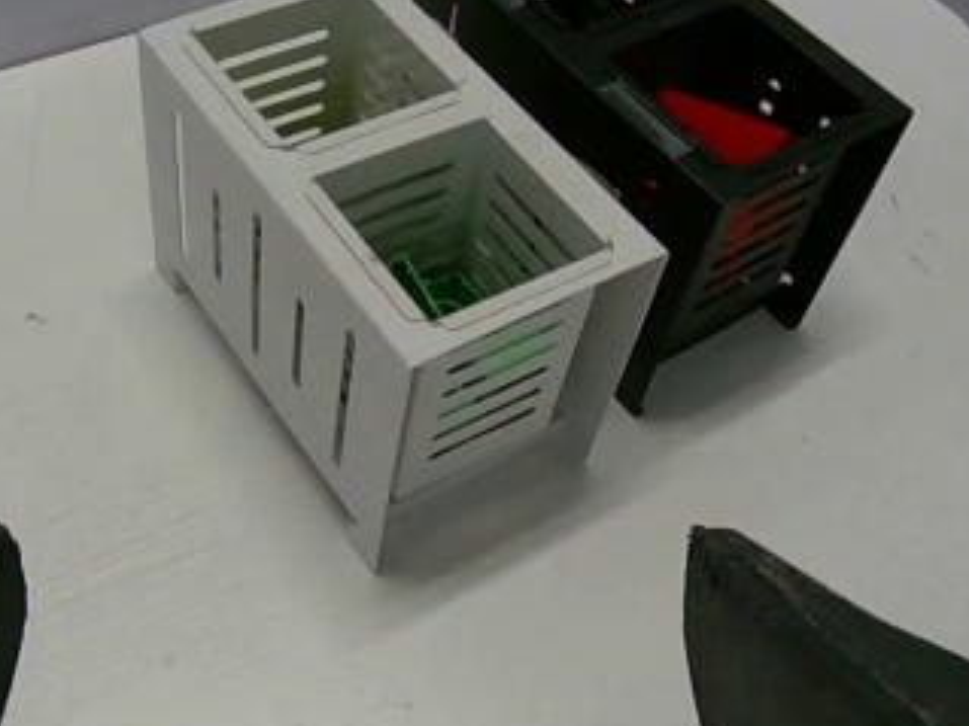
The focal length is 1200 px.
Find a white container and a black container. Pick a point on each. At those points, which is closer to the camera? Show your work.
White container: at (329, 147), depth ≈ 42.0 cm
Black container: at (539, 19), depth ≈ 47.8 cm
Depths: 42.0 < 47.8
Answer: white container
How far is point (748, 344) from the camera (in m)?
0.558
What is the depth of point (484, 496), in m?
0.496
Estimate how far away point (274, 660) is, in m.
0.445
